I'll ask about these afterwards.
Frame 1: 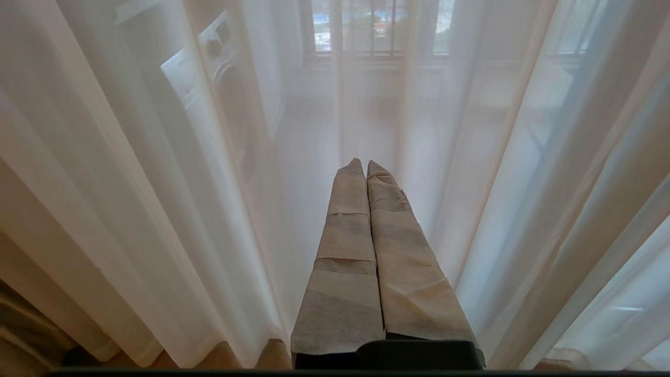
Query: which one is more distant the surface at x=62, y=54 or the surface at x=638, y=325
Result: The farther one is the surface at x=638, y=325.
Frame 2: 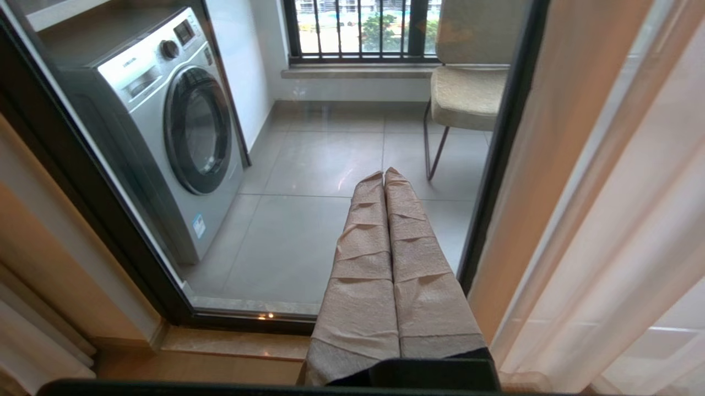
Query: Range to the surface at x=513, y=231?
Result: It's roughly 45.9cm from the lens.
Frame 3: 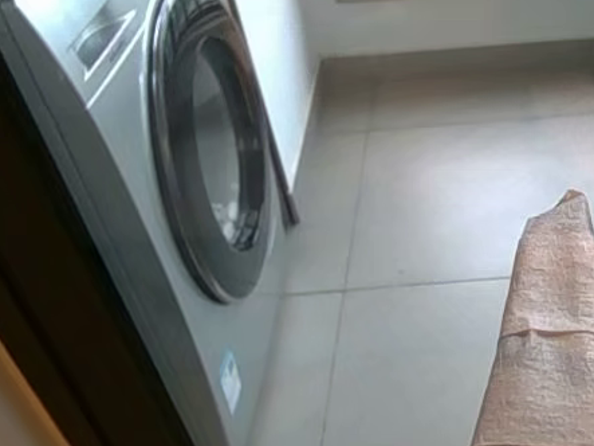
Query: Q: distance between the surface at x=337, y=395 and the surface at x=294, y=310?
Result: 19.5cm or so.
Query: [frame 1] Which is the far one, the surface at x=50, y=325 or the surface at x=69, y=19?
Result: The farther one is the surface at x=50, y=325.
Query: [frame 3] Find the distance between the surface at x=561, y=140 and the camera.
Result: It's roughly 161.7cm from the lens.
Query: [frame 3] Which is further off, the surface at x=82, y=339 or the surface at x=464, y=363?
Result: My answer is the surface at x=464, y=363.
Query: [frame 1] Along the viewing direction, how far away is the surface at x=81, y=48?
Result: Around 47.9cm.
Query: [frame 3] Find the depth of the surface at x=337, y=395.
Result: 133.8cm from the camera.
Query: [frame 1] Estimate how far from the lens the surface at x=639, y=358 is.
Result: The camera is 75.0cm from the surface at x=639, y=358.
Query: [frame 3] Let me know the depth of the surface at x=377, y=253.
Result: Its depth is about 152.7cm.
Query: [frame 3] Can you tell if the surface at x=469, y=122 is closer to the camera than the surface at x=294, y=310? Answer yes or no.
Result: No
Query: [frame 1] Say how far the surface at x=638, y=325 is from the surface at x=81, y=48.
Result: 113.1cm
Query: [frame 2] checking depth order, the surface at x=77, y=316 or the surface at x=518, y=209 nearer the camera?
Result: The surface at x=518, y=209, it seems.
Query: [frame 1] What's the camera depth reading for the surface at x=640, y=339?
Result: It's 73.1cm away.
